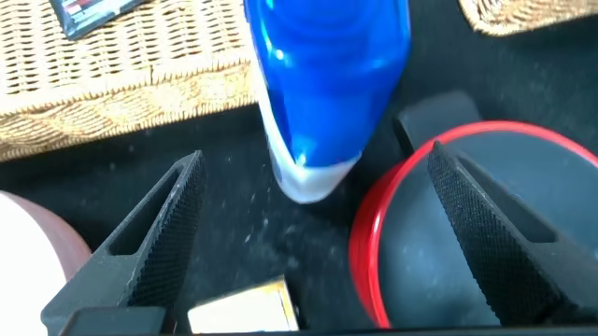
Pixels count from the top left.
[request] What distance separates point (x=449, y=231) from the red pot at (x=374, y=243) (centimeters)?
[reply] 10.0 centimeters
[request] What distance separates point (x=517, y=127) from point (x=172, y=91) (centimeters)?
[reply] 19.2 centimeters
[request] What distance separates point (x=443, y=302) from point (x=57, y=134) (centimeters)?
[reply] 27.9 centimeters
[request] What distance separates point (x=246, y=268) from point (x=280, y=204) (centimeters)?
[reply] 4.8 centimeters
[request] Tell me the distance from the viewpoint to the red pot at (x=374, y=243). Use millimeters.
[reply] 143 millimeters
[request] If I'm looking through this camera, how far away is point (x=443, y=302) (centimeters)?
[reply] 20.3 centimeters
